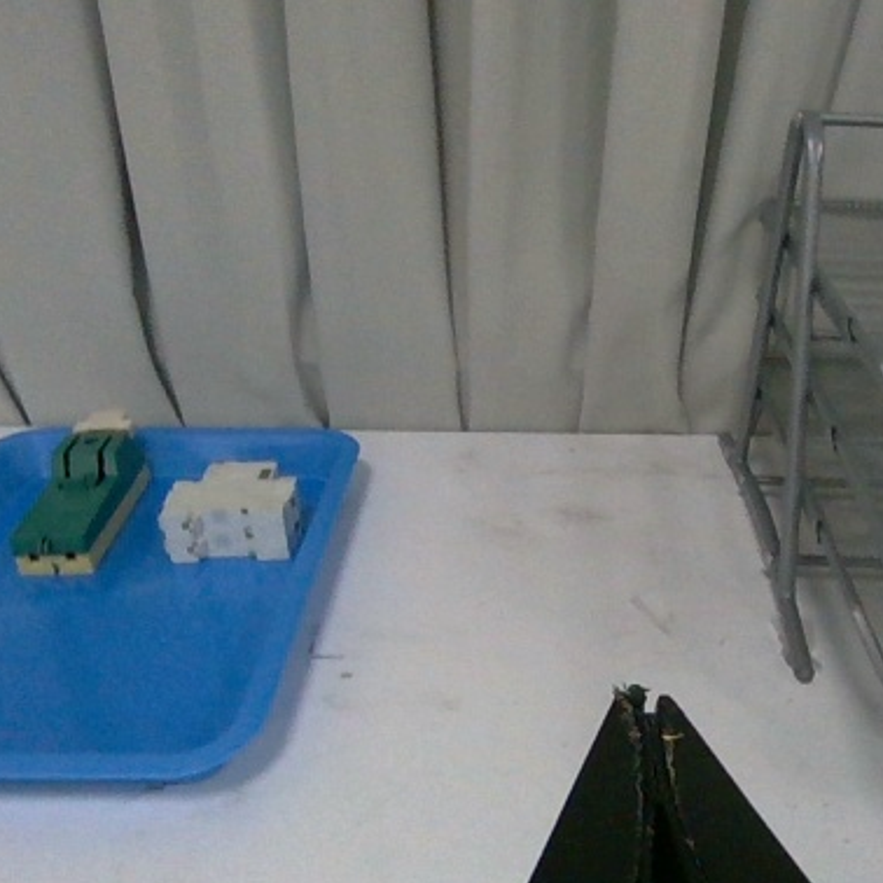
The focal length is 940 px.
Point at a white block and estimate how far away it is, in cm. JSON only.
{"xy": [227, 515], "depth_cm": 55.7}
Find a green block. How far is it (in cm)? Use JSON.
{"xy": [80, 505], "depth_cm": 57.6}
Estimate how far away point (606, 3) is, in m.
0.562
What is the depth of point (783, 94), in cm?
58.3
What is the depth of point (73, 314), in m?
0.668
